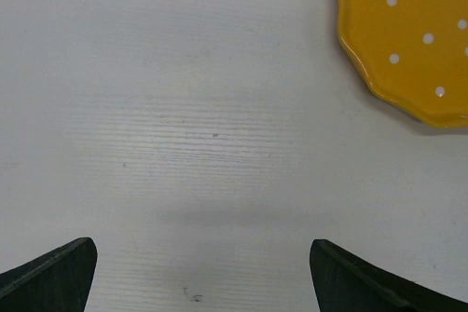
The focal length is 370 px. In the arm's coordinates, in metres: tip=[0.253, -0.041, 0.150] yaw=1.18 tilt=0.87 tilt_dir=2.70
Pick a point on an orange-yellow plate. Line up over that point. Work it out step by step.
Orange-yellow plate: pixel (430, 40)
Going straight down, the gripper lands at: (199, 223)
Gap right in the picture ~ 0.175 m
Gap up in the picture ~ 0.141 m
Picture right, in the arm's axes = (cos(yaw), sin(yaw)) = (cos(1.18), sin(1.18)) = (0.381, 0.925)
Picture up, in the arm's axes = (-sin(yaw), cos(yaw)) = (-0.925, 0.381)
Move = gap right * picture right + gap up * picture up = 0.175 * (0.381, 0.925) + 0.141 * (-0.925, 0.381) = (-0.064, 0.216) m
Goal = tip + move = (0.253, -0.041) + (-0.064, 0.216) = (0.189, 0.175) m
Length of the move = sqrt((-0.064)**2 + 0.216**2) = 0.225 m
Lined up to begin with (within 0.02 m)? 0.225 >= 0.02, so no
